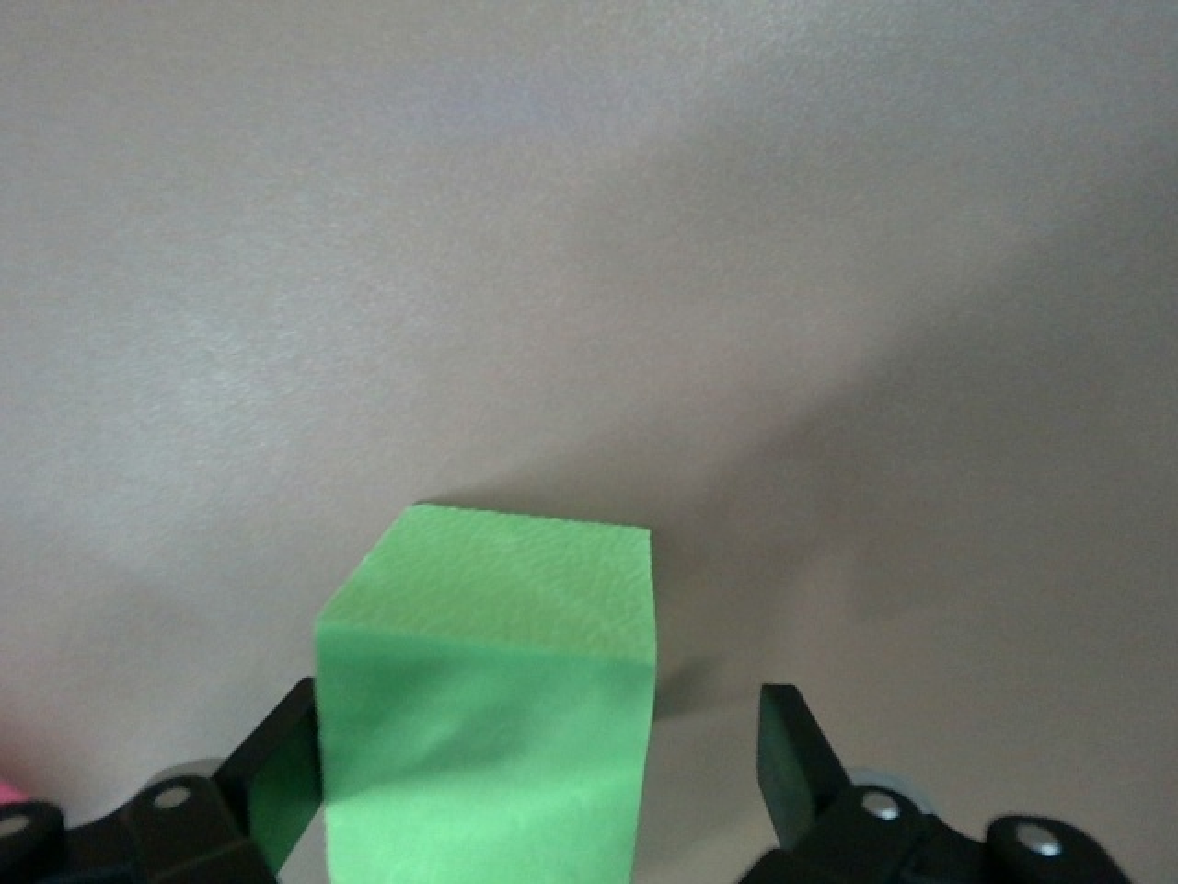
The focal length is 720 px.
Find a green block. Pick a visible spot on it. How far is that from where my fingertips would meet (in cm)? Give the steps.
Where the fingertips would meet: at (550, 719), depth ~ 16.4 cm
Green block: at (485, 686), depth ~ 12.1 cm
Forward = object depth - fingertip depth = 12.1 - 16.4 = -4.3 cm
Right of the fingertips ~ -0.8 cm
Down from the fingertips ~ -2.2 cm
Total distance = sqrt(forward**2 + right**2 + down**2) = sqrt((-4.3)**2 + (-0.8)**2 + (-2.2)**2) = 4.9 cm
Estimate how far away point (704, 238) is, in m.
0.159
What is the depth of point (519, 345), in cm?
16.7
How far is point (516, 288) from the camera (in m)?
0.163
